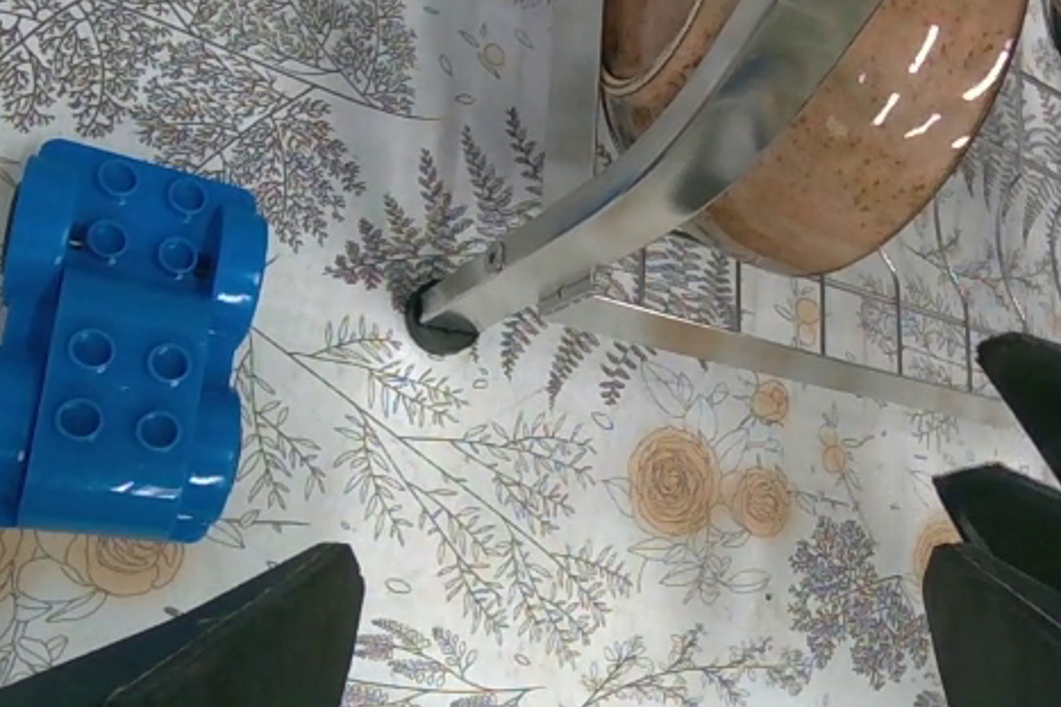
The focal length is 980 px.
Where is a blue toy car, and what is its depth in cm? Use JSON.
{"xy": [114, 342], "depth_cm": 22.1}
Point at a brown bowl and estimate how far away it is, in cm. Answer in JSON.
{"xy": [853, 126], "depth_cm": 22.4}
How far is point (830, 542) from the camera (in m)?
0.390
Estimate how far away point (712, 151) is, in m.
0.188
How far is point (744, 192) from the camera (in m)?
0.243
